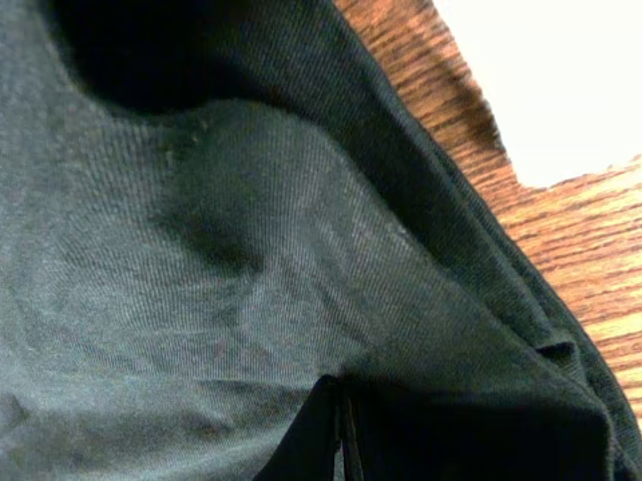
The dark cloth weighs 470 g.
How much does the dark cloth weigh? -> 470 g
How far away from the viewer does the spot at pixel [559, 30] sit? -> The depth is 4.9cm.
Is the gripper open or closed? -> The gripper looks closed, with its dark tips together at the bottom edge.
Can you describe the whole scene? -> A dark grey or black cloth with folds and a stitched edge fills most of the view. It lies on a brown wood-grain surface, and part of a plain white item shows in the top right corner. Dark pointed gripper tips reach in from the bottom edge.
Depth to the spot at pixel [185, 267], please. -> Estimated at 8.5cm.
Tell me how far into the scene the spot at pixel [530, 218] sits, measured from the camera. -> Around 6.4cm.
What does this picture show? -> It shows a close-up of dark, ribbed fabric lying on a wood-grain surface, with a white item at the top right.
